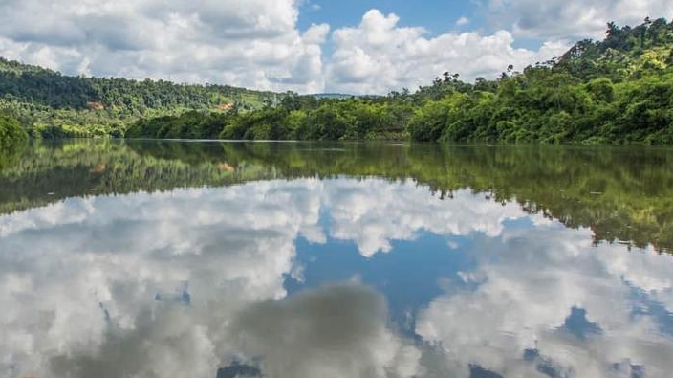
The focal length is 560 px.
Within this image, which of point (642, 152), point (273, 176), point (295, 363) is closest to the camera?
point (295, 363)

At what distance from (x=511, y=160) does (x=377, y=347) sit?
108ft

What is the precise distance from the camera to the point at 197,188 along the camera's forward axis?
19.6 m

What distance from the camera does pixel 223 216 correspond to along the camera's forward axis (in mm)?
13321

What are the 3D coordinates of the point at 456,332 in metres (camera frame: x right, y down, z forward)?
(1.24, 1.55, 6.32)

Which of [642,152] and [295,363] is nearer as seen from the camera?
[295,363]

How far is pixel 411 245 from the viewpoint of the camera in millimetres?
10686

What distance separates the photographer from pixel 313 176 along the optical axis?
23995 millimetres

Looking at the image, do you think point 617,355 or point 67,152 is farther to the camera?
point 67,152

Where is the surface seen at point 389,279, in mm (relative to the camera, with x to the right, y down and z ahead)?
(710, 1320, 8310)

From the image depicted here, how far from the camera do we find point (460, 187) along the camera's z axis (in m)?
20.4

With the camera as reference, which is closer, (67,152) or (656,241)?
(656,241)

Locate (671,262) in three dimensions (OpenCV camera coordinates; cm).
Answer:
(513, 117, 983)

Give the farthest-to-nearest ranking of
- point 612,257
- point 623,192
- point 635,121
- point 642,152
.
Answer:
point 635,121 > point 642,152 > point 623,192 > point 612,257

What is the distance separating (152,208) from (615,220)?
1103 cm

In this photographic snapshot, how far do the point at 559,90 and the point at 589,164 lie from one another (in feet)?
160

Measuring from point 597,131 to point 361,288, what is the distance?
66693 millimetres

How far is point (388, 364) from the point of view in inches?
210

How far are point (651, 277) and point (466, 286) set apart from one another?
2.79m

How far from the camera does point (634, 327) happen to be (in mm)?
6740

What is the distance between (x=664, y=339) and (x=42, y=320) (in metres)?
6.72

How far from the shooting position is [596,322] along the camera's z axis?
6.85m

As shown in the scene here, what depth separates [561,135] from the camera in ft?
232
